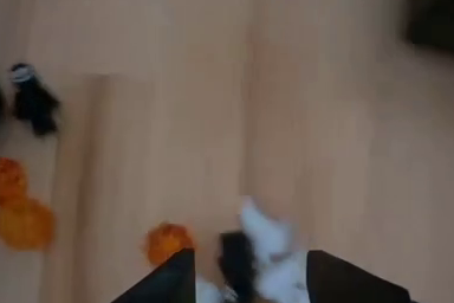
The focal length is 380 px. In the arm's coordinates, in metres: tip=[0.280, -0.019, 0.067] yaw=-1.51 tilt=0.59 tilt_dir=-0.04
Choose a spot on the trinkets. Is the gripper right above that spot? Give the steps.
Trinkets: pixel (258, 265)
Where the gripper would land: (240, 280)
Error right in the picture ≈ 0.008 m
Error up in the picture ≈ 0.007 m
Picture right, in the arm's axes = (cos(yaw), sin(yaw)) = (cos(-1.51), sin(-1.51)) = (0.061, -0.998)
Picture up, in the arm's axes = (-sin(yaw), cos(yaw)) = (0.998, 0.061)
Move = error right × picture right + error up × picture up = 0.008 × (0.061, -0.998) + 0.007 × (0.998, 0.061) = (0.007, -0.008) m
New position = tip + move = (0.280, -0.019) + (0.007, -0.008) = (0.287, -0.027) m
Distance to move = √(0.007² + (-0.008)²) = 0.011 m
Lined up (within 0.02 m)? 0.011 < 0.02, so yes
